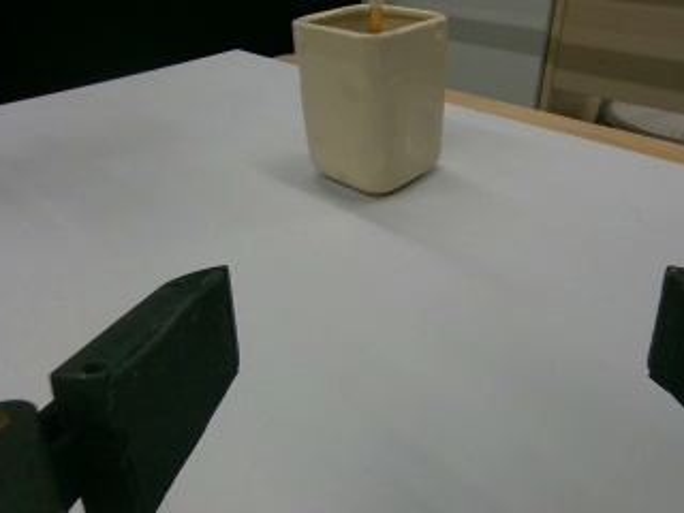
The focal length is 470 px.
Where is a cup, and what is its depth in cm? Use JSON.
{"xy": [372, 73], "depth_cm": 26.8}
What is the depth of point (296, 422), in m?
0.185
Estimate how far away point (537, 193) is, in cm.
33.0
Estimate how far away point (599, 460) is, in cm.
17.1
